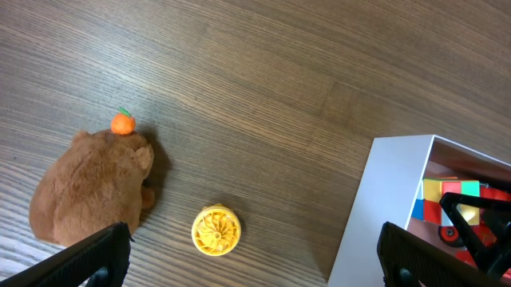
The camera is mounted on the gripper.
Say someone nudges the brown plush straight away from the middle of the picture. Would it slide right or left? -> left
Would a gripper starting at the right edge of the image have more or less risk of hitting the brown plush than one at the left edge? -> less
